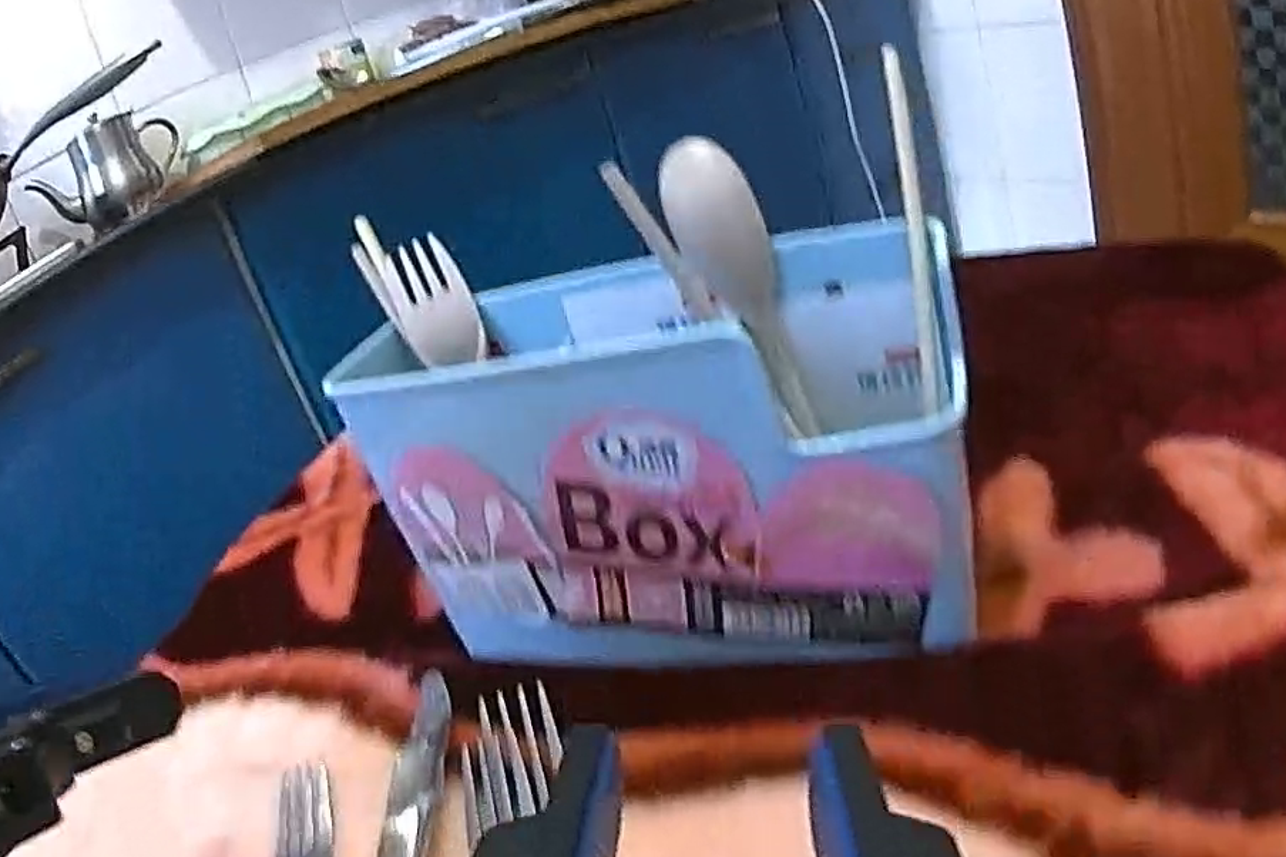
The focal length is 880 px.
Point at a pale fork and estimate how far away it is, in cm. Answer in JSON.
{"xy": [520, 746], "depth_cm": 24.7}
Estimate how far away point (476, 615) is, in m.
0.30
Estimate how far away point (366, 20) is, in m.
1.13
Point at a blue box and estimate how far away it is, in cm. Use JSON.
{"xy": [600, 496], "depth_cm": 24.4}
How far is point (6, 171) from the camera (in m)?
0.63
